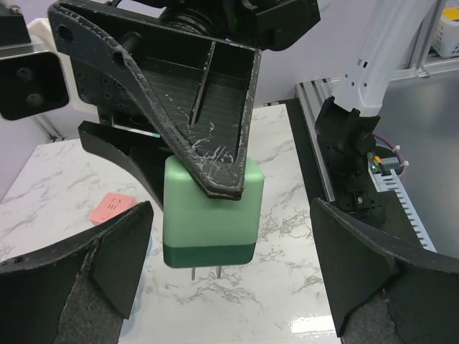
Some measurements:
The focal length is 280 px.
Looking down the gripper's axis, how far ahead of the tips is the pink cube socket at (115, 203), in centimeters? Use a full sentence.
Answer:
The gripper's remaining advance to be level with the pink cube socket at (115, 203) is 18.1 centimeters.
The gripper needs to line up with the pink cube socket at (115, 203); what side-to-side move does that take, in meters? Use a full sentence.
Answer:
Laterally, the pink cube socket at (115, 203) lies away from the gripper tips by 0.197 meters to the left.
